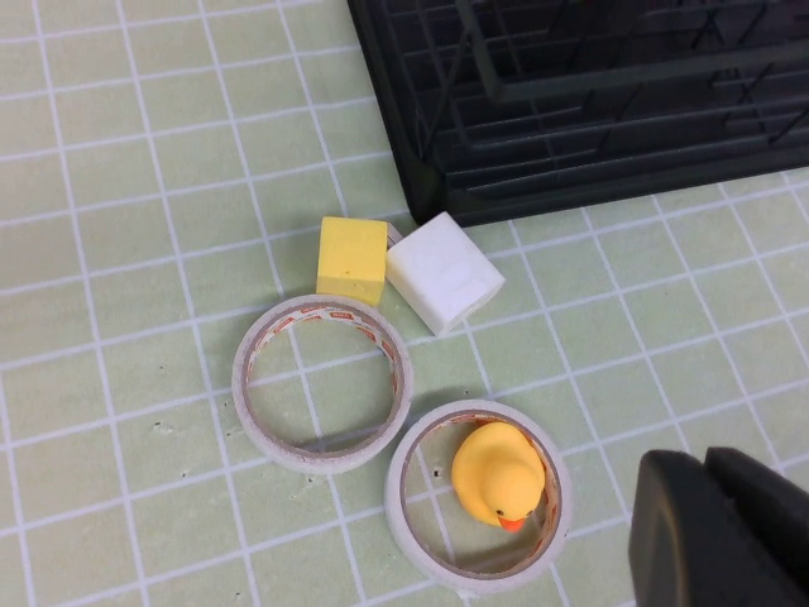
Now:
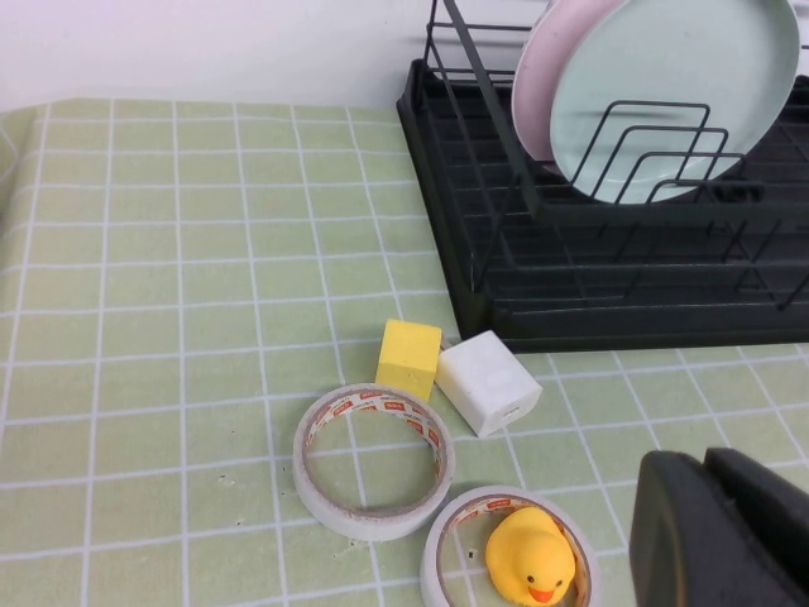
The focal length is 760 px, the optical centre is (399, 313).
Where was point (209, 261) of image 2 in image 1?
[97, 143]
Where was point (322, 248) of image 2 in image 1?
[235, 108]
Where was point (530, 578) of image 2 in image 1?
[499, 512]
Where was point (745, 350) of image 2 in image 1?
[727, 187]
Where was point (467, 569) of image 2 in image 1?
[433, 489]
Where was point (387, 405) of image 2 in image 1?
[333, 314]
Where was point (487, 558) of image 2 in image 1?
[453, 479]
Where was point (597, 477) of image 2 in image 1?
[565, 365]
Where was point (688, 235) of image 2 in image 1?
[669, 40]
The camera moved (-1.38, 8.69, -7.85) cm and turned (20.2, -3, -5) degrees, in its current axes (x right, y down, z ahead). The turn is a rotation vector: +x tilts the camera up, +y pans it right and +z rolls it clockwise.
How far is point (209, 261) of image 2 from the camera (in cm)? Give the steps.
Match in image 1: (97, 143)
Lens distortion: small
Without the rotation = (97, 143) rotated by (-20.2, 3, 5) degrees = (152, 392)
Disparity in y = 392 − 261 = 131 px
Pixels from centre = 392 − 313 = 79 px
Depth = (focal length × move down − pixels from centre × move ahead) / disparity = (760 × 8.69 − 79 × (-7.85)) / 131 = (6604.4 − (-620.15)) / 131 = 7224.55 / 131 = 55.1 cm
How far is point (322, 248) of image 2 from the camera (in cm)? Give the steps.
Match in image 1: (235, 108)
Lens distortion: small
Without the rotation = (235, 108) rotated by (-20.2, 3, 5) degrees = (287, 370)
Disparity in y = 370 − 248 = 122 px
Pixels from centre = 370 − 313 = 57 px
Depth = (focal length × move down − pixels from centre × move ahead) / disparity = (760 × 8.69 − 57 × (-7.85)) / 122 = (6604.4 − (-447.45)) / 122 = 7051.85 / 122 = 57.8 cm
